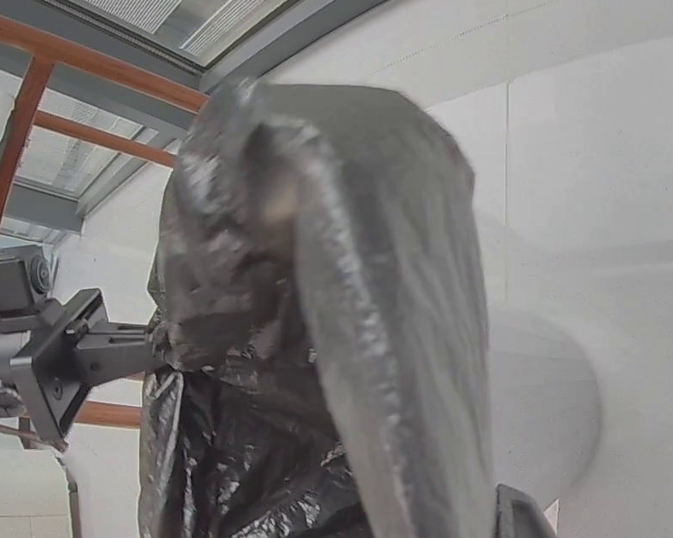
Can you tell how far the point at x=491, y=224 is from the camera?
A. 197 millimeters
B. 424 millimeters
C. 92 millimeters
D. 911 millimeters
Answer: B. 424 millimeters
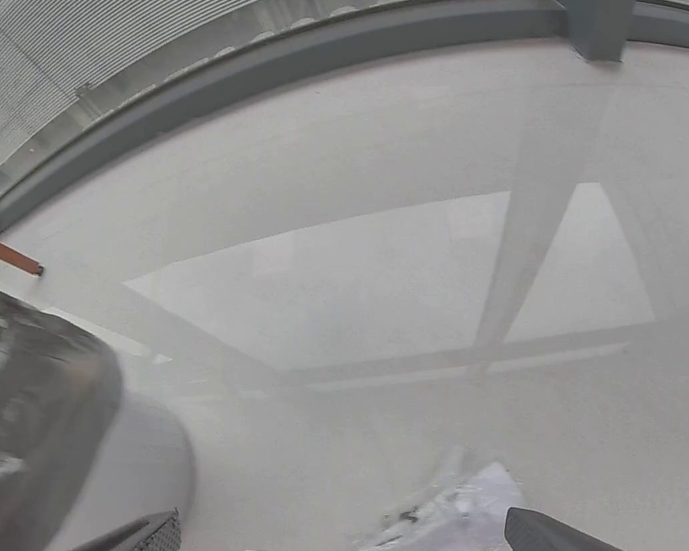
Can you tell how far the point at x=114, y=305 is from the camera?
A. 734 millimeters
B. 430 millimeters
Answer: B. 430 millimeters
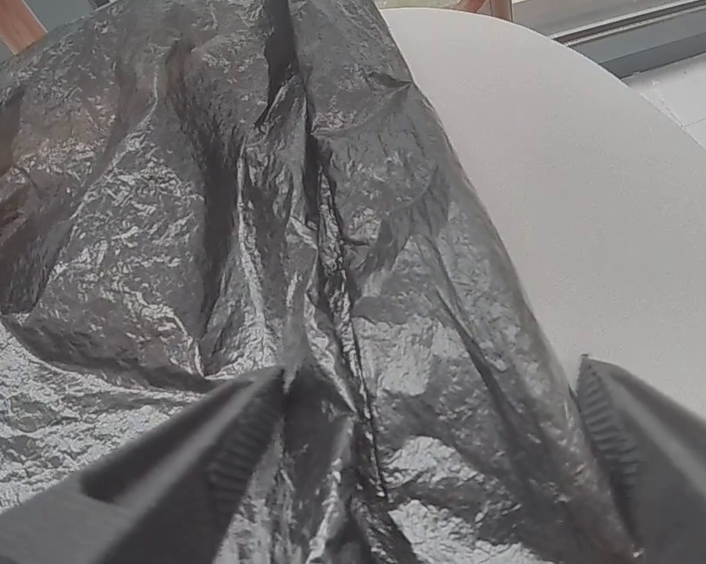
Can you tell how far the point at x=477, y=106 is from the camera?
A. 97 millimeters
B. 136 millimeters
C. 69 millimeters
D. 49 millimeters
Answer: B. 136 millimeters
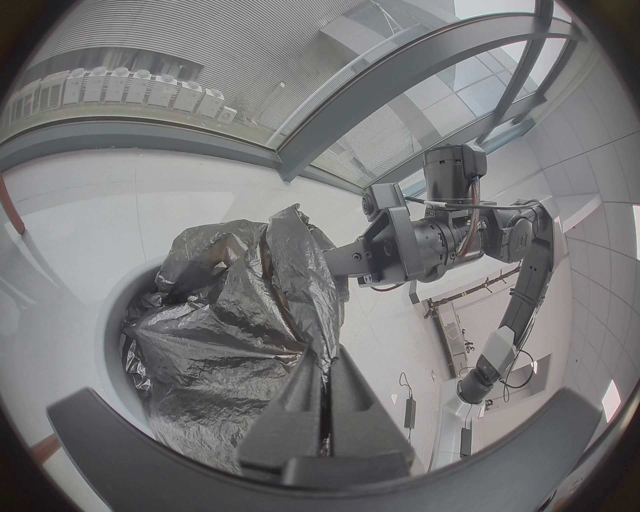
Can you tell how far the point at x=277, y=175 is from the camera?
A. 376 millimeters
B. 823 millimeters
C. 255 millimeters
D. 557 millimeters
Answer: B. 823 millimeters
